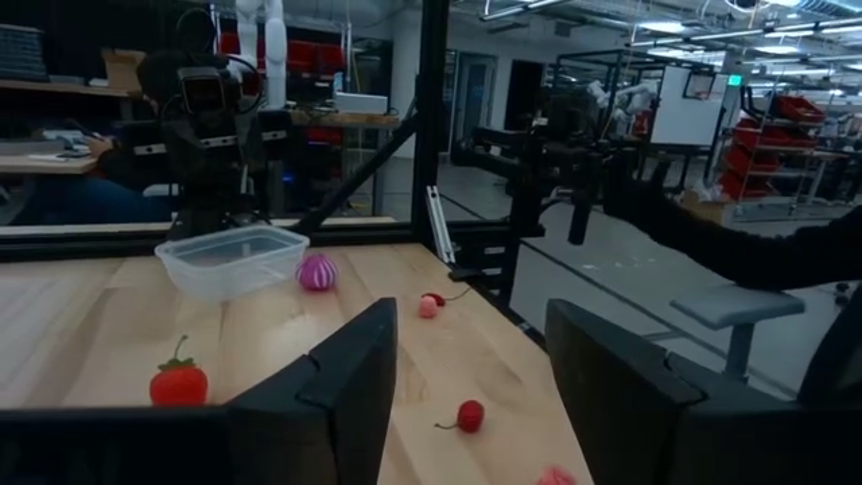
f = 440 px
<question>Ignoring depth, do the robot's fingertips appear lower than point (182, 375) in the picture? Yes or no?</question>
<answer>No</answer>
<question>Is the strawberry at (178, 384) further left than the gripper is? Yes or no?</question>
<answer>Yes</answer>
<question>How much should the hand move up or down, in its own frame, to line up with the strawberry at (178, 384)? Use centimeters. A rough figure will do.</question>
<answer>16 centimeters down</answer>
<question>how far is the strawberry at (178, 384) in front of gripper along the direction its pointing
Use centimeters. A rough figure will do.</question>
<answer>19 centimeters</answer>
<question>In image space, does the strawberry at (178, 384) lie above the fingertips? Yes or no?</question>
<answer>No</answer>
